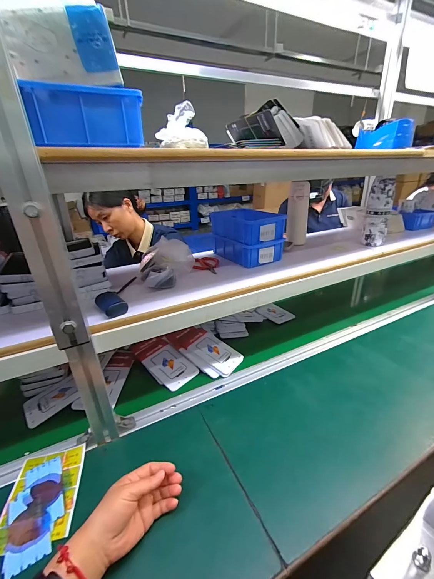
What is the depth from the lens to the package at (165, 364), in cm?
69.5
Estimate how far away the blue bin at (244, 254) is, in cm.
77.4
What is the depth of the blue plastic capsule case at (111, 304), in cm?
50.4
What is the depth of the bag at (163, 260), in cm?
60.0
